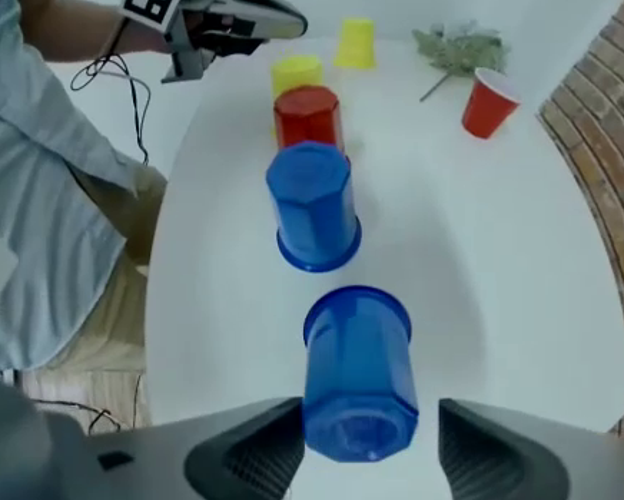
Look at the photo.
What's the distance to the spot at pixel (430, 473) from the camera position? Round it. Roughly 4 inches
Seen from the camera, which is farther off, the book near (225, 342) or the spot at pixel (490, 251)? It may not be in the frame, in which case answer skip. skip
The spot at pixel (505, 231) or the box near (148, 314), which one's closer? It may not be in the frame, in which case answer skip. skip
